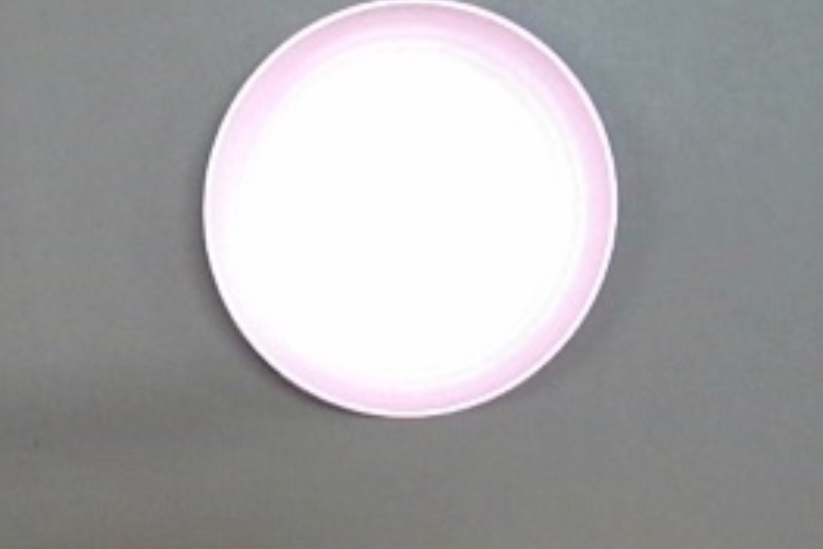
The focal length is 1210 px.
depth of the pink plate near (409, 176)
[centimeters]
Approximately 59.0 cm.

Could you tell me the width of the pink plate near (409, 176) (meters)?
Approximately 0.199 m.

